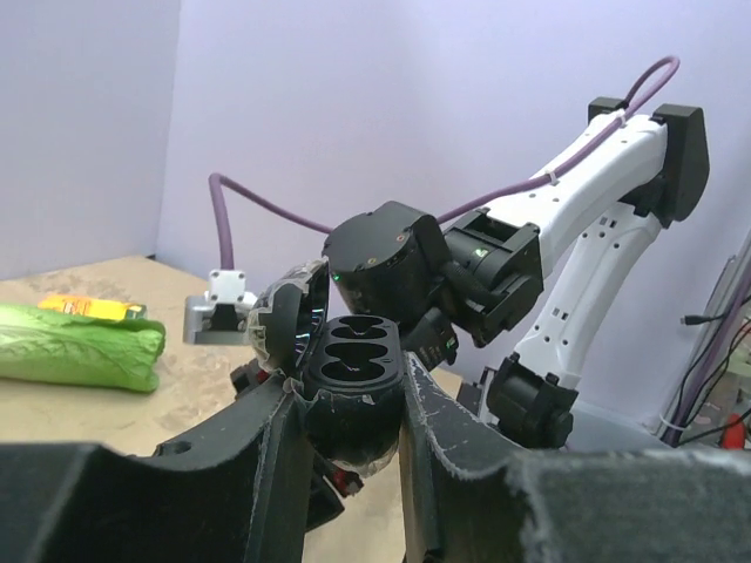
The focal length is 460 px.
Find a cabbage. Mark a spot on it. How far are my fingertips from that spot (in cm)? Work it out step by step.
Where the fingertips would meet: at (357, 360), depth: about 14.8 cm
Cabbage: at (51, 346), depth: about 47.8 cm
Forward = object depth - fingertip depth = 47.8 - 14.8 = 33.0 cm
Right of the fingertips: about -34.3 cm
Down from the fingertips: about 4.1 cm
Distance = sqrt(forward^2 + right^2 + down^2) = sqrt(33.0^2 + (-34.3)^2 + 4.1^2) = 47.8 cm
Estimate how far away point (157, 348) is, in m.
0.526
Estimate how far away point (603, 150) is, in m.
0.386
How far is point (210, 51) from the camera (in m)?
0.853
